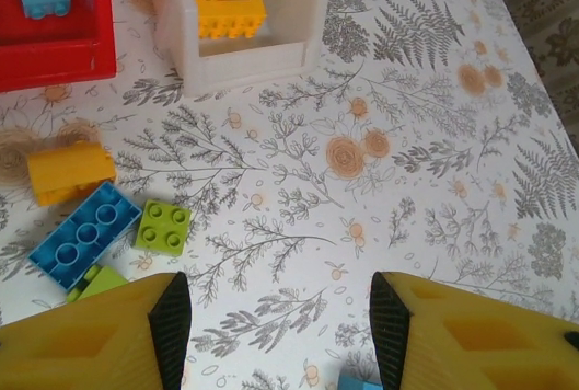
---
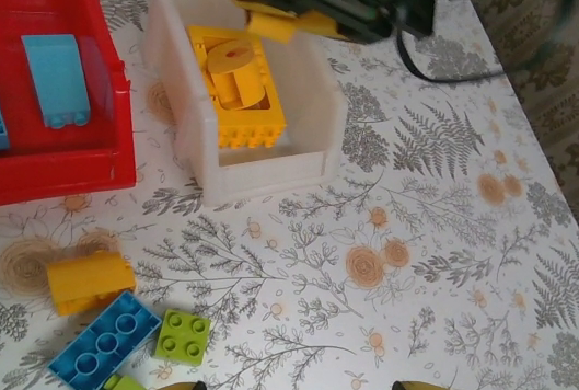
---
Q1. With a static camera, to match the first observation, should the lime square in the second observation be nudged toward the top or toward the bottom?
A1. toward the top

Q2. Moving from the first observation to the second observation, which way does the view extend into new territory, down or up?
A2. up

